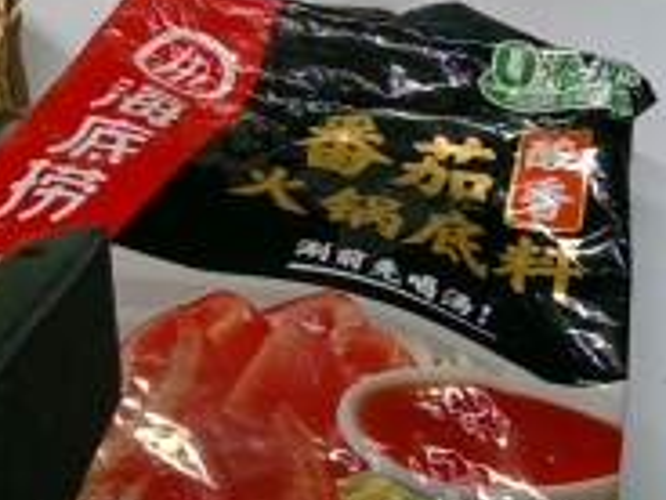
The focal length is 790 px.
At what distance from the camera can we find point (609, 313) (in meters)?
0.16

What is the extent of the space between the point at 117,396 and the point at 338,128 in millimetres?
106

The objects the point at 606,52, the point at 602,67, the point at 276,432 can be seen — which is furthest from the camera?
the point at 606,52

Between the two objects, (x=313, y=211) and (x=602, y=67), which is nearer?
(x=313, y=211)

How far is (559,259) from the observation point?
16.7 centimetres

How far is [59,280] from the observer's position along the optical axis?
81 millimetres

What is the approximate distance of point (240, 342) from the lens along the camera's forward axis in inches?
5.25

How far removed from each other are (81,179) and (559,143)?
0.362 ft

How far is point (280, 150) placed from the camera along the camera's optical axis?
18.6cm

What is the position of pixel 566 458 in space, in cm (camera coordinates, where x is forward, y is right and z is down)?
(13.2, 3.9, 3.4)

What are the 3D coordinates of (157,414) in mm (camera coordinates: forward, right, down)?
(121, -27, 25)

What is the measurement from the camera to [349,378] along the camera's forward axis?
13.4 centimetres

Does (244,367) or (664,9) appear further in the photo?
(664,9)

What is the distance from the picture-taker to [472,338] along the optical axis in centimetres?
14.6

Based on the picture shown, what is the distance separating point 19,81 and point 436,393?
152 millimetres

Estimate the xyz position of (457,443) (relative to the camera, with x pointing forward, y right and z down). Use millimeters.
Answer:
(130, 20, 31)

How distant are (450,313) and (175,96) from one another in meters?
0.09

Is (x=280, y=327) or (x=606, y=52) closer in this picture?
(x=280, y=327)

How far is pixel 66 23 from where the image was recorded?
0.26 meters

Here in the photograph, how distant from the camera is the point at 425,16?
0.22 meters

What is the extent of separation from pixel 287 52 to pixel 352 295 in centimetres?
8.9

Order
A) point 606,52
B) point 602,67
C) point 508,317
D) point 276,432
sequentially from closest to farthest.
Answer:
point 276,432 → point 508,317 → point 602,67 → point 606,52

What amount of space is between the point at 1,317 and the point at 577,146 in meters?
0.15
